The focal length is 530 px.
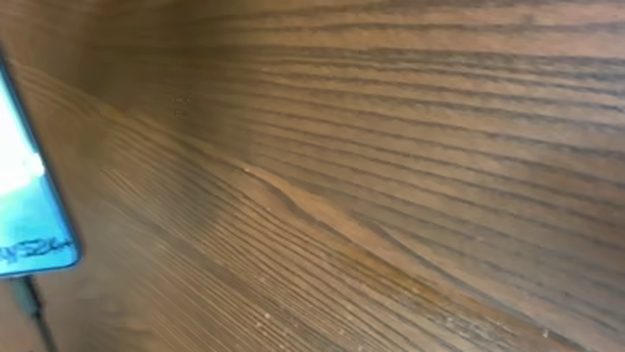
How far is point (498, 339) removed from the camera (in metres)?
0.228

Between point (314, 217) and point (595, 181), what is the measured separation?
0.425 feet

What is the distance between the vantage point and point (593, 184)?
20.1cm

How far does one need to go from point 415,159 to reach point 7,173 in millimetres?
176

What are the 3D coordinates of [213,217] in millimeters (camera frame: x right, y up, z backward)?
(-63, -26, -328)

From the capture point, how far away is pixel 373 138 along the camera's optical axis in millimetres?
253

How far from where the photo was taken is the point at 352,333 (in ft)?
0.896

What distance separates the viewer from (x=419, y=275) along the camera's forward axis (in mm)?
247

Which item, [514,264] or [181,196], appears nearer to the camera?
[514,264]

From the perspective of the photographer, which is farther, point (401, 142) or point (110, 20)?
point (110, 20)

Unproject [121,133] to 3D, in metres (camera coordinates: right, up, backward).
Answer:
(-0.143, 0.032, -0.380)

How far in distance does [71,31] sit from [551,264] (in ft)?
1.234

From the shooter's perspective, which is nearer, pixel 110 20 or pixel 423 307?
pixel 423 307

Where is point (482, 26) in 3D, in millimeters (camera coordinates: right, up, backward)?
(66, 59, -218)

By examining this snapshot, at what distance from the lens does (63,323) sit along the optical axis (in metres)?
0.483

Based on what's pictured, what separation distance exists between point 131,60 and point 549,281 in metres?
0.292

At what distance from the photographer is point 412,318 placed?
251 millimetres

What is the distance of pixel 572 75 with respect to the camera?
201 millimetres

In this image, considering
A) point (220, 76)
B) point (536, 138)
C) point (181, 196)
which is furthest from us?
point (181, 196)

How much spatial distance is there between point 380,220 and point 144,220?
0.198 meters

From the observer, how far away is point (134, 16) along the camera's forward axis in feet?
1.157

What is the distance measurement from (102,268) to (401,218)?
0.933 feet

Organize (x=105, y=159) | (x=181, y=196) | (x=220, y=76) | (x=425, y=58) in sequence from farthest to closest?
(x=105, y=159), (x=181, y=196), (x=220, y=76), (x=425, y=58)
